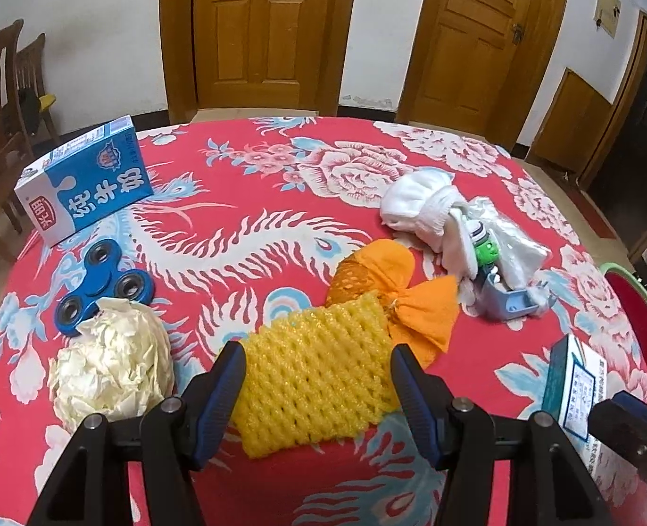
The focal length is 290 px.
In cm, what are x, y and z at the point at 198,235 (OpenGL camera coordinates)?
(-8.2, 1.8, -17.8)

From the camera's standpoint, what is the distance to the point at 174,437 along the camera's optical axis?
0.195 feet

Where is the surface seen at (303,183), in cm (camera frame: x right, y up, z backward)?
(-1.6, 6.3, -22.4)

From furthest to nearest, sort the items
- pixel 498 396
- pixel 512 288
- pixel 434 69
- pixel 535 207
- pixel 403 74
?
pixel 434 69 → pixel 403 74 → pixel 535 207 → pixel 512 288 → pixel 498 396

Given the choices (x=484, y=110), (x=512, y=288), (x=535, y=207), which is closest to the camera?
(x=512, y=288)

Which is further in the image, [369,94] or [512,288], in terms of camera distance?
[369,94]

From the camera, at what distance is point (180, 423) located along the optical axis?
2.55 inches

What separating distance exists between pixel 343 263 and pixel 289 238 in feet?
0.17

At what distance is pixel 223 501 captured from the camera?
8.6 centimetres

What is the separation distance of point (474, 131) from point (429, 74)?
63.3 centimetres

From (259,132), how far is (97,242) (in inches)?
7.63

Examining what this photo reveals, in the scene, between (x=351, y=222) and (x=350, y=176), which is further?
(x=350, y=176)

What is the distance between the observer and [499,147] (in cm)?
35.4

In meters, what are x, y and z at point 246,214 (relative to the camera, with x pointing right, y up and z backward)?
(-0.053, 0.033, -0.194)

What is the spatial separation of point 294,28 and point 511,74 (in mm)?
1517

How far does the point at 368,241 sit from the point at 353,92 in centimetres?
156.2

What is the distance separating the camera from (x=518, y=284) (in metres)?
0.17

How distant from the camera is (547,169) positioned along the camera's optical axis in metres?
1.77

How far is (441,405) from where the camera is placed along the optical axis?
2.93 inches

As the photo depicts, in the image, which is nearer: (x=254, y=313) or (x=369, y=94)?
(x=254, y=313)

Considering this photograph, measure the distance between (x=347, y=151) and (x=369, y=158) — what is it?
0.072ft

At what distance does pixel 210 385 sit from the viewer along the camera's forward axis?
3.25 inches

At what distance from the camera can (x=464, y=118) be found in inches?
69.90
